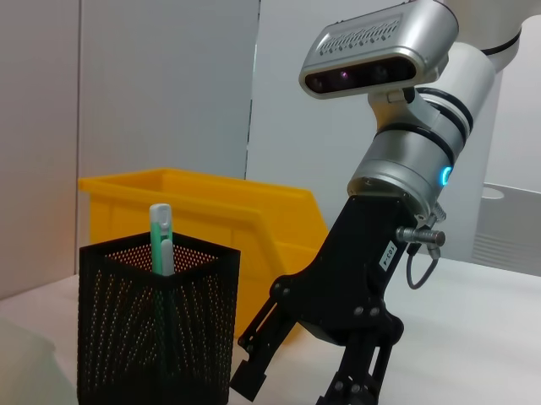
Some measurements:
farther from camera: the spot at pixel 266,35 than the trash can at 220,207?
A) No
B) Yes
B
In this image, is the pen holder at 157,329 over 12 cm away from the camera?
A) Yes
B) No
A
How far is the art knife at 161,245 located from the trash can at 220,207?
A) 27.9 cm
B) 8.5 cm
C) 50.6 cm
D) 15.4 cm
B
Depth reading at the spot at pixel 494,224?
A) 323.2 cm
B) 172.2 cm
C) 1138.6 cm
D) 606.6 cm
B
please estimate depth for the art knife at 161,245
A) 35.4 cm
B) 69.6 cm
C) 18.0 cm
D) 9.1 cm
A
